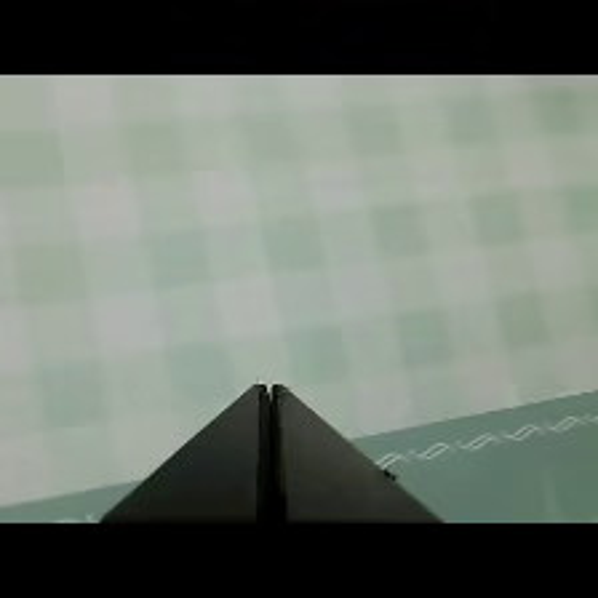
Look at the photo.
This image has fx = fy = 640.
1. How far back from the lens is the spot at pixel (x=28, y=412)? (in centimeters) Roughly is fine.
Roughly 37 centimeters.
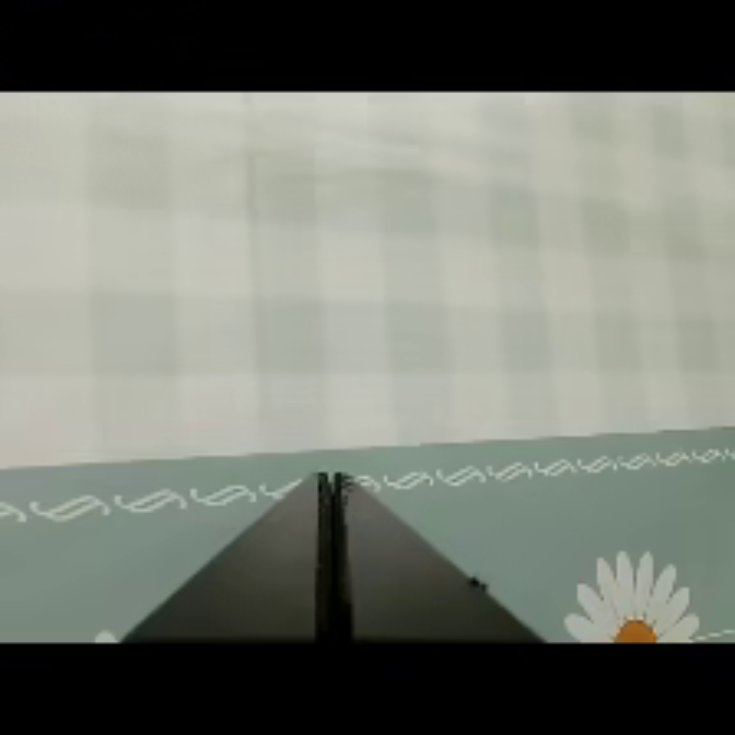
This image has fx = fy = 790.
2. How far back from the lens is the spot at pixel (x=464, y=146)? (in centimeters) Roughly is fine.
Roughly 47 centimeters.
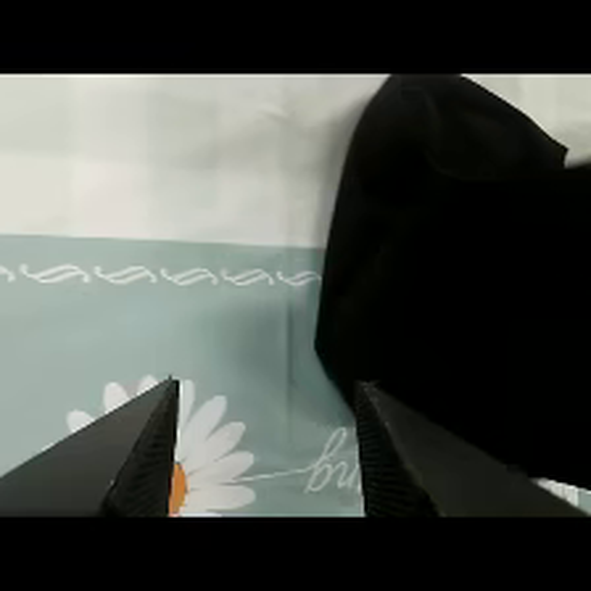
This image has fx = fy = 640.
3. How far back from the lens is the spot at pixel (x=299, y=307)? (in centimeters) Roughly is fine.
Roughly 37 centimeters.
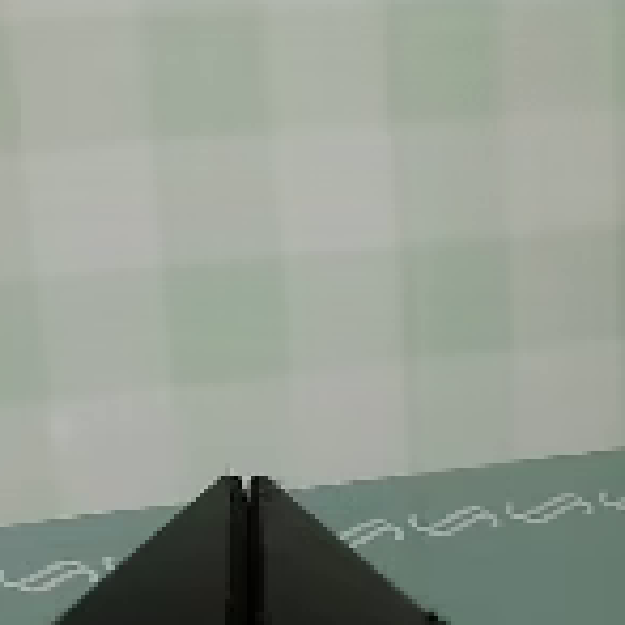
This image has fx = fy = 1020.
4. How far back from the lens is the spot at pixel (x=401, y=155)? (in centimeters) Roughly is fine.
Roughly 34 centimeters.
